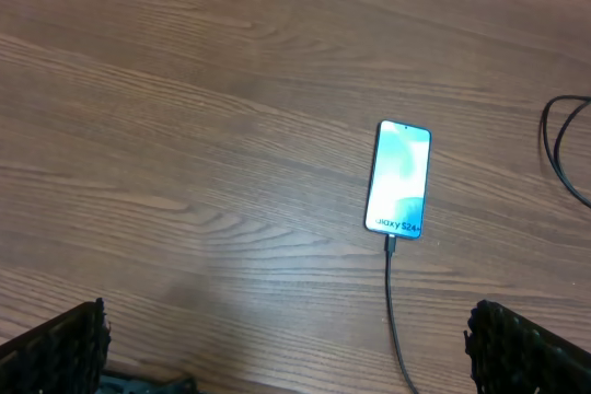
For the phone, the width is eight centimetres.
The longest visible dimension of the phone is sixteen centimetres.
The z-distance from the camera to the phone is forty-nine centimetres.
